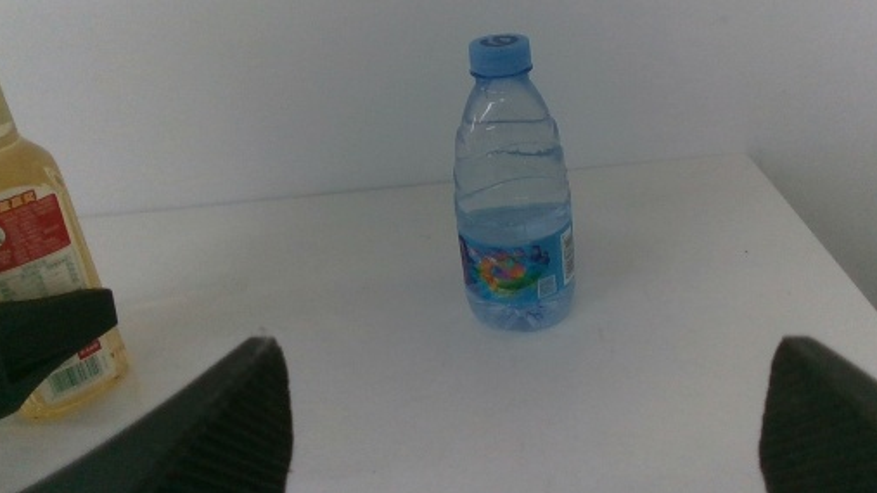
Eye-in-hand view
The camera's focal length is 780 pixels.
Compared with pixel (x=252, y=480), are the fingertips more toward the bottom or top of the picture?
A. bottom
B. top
B
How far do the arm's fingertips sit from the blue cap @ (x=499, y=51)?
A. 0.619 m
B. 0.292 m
B
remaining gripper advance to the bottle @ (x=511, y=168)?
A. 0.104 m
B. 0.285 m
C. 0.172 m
B
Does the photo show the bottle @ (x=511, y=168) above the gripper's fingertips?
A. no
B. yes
B
